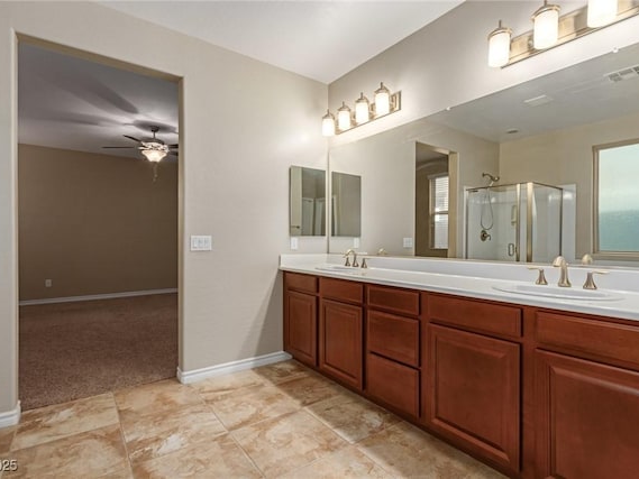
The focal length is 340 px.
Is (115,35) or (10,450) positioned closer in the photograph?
(10,450)

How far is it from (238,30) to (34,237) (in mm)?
5143

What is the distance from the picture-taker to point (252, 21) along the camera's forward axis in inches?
93.8

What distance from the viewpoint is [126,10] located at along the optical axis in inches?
89.2

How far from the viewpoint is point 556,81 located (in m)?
1.83

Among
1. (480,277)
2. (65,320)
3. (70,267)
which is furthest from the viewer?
(70,267)

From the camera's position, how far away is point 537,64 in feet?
6.20

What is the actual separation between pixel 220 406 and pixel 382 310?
122 cm

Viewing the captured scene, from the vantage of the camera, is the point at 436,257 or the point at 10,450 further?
the point at 436,257

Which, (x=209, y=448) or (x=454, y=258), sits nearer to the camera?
(x=209, y=448)

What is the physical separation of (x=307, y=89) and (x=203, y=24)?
1072 millimetres

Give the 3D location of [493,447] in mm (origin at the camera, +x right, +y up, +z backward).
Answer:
(765, -915, -1516)

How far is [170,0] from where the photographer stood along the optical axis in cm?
217

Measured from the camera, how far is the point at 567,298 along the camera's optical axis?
1426 millimetres

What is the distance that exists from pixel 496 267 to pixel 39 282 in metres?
6.56

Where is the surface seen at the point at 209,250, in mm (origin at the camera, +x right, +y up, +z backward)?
(-860, -88, -2642)

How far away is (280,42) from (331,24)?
1.46ft

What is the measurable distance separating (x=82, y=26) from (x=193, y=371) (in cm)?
247

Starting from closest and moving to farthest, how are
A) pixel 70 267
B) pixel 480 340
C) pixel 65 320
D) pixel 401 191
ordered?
pixel 480 340 → pixel 401 191 → pixel 65 320 → pixel 70 267

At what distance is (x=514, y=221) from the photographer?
2007 mm

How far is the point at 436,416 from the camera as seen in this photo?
69.0 inches

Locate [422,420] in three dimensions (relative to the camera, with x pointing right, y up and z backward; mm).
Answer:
(548, -963, -1825)

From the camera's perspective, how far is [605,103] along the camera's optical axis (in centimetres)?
169
